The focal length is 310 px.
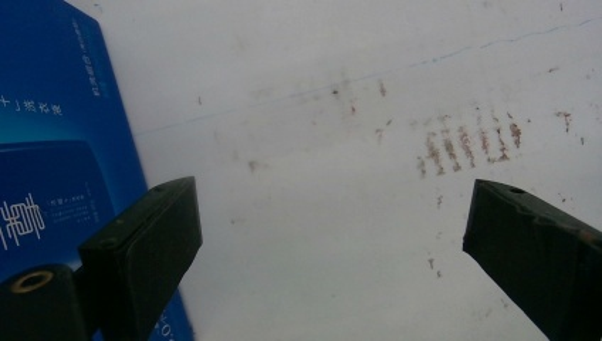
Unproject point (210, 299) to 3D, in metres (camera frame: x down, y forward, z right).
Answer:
(0.095, 0.228, -0.067)

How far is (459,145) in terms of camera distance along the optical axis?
8.26 inches

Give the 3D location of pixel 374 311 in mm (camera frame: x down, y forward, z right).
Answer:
(102, 223, 53)

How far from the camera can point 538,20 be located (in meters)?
0.20

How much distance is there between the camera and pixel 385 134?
211mm

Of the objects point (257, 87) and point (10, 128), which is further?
point (257, 87)

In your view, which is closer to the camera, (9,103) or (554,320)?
(554,320)

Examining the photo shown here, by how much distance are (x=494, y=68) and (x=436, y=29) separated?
0.05 metres

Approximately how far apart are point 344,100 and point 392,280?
13.2 cm

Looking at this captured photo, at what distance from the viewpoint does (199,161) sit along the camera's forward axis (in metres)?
0.22

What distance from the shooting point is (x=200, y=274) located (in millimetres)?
226

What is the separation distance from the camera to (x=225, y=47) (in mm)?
212

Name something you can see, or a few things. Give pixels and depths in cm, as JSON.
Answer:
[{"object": "box", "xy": [50, 142], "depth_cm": 14.8}]

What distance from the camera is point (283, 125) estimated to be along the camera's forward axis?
0.21 meters

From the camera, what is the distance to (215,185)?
220 millimetres

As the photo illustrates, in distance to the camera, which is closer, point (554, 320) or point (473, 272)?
point (554, 320)

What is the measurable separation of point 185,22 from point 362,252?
7.99 inches

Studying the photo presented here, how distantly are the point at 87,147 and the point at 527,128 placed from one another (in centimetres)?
27.5
